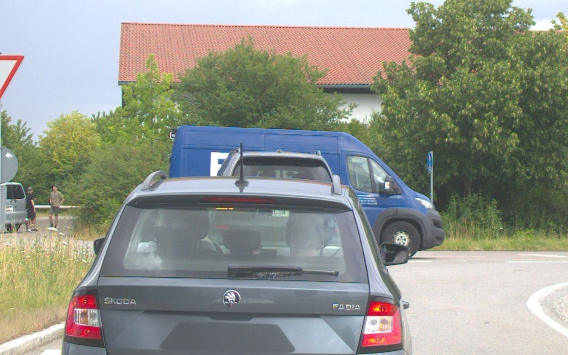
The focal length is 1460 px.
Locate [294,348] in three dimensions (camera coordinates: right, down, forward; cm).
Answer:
(4, 71, 610)

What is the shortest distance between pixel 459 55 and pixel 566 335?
33965 mm

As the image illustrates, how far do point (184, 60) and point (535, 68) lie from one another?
23954 mm

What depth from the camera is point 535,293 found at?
19291 mm

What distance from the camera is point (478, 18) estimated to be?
152 feet

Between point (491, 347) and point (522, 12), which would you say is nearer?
point (491, 347)

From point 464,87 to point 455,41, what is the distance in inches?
94.1

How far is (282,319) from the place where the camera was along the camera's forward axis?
6072 millimetres

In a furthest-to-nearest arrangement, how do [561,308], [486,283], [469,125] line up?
[469,125], [486,283], [561,308]

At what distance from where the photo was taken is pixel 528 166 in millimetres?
46466

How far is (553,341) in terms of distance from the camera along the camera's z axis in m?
13.8

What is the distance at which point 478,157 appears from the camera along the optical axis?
1812 inches

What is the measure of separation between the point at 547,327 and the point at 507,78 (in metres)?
30.8

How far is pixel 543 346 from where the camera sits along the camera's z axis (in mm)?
13456

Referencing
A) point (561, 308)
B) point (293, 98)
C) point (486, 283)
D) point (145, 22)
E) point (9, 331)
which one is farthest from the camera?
point (145, 22)

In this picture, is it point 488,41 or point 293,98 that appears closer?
point 488,41

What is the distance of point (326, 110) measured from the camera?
52.8m

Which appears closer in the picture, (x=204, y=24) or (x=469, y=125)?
(x=469, y=125)

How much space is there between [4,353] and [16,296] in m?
3.31

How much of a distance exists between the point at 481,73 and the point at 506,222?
4858mm

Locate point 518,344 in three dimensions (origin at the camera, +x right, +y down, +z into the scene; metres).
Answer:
(2.17, 1.53, 13.49)

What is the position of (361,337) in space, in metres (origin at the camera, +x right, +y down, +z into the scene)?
(0.32, 0.66, 6.09)

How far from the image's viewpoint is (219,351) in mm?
6070
